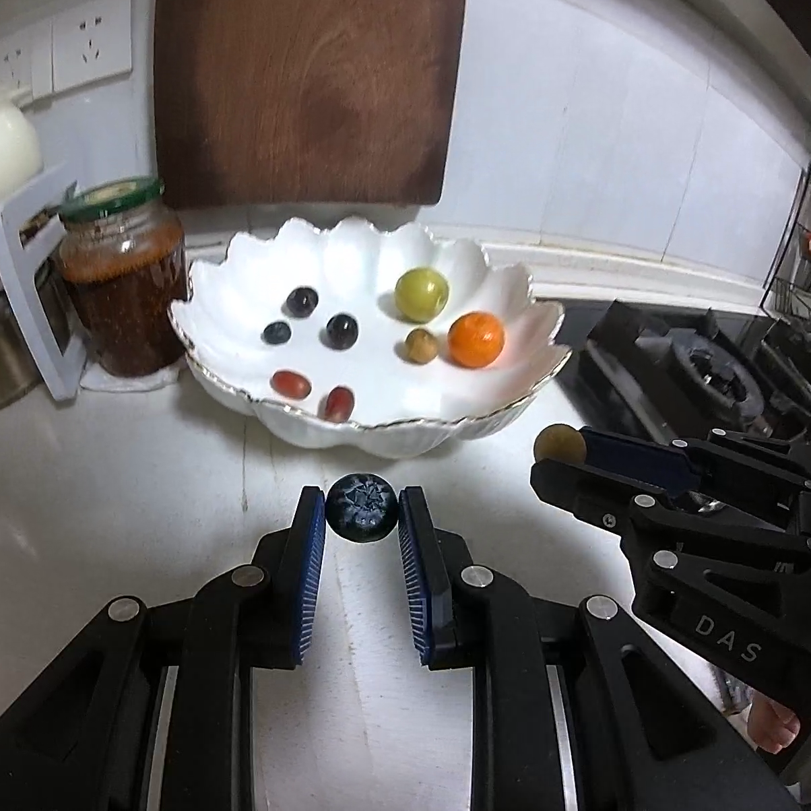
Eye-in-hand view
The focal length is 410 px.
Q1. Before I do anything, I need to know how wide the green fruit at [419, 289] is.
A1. My estimate is 4.9 centimetres.

